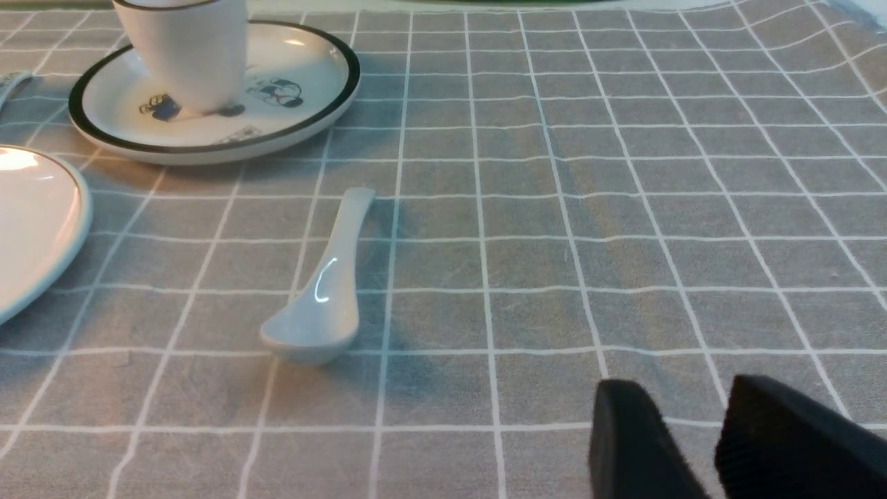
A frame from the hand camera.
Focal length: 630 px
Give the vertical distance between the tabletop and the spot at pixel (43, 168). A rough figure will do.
It's 2 centimetres up.
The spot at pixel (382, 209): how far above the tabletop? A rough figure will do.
Its height is 0 centimetres.
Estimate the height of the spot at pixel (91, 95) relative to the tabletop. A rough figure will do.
Its height is 2 centimetres.
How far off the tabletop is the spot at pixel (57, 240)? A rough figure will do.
Its height is 2 centimetres.
